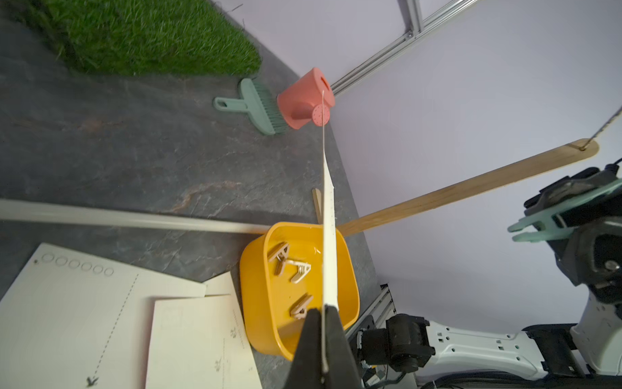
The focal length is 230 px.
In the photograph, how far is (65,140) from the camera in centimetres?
21.8

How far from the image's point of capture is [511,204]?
0.627 m

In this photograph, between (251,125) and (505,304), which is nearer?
(251,125)

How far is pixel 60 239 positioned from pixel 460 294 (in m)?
0.860

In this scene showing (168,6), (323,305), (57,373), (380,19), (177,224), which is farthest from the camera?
(380,19)

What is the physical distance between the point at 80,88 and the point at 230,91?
0.759 ft

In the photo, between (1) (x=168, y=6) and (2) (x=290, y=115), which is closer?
(1) (x=168, y=6)

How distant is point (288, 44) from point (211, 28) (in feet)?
1.208

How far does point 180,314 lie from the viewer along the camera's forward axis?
24.4 centimetres

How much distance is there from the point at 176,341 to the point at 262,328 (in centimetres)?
8.6

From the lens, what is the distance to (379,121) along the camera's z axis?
0.817m

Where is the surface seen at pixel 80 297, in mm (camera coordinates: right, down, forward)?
(-187, 78, 192)

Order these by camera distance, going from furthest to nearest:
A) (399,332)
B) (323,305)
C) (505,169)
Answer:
1. (399,332)
2. (505,169)
3. (323,305)

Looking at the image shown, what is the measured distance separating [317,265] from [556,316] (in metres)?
0.649

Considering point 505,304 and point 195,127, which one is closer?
point 195,127

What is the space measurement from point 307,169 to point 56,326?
485mm

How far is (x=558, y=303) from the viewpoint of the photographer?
577 mm

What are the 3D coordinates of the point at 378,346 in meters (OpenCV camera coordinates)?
(0.135, 0.282, 0.456)

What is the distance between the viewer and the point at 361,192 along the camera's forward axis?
83.3 centimetres

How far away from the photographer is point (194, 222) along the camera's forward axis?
273 mm

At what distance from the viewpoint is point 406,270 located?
0.765 metres

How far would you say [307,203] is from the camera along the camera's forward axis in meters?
0.536

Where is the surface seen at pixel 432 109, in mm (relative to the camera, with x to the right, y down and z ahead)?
(396, -260, 732)
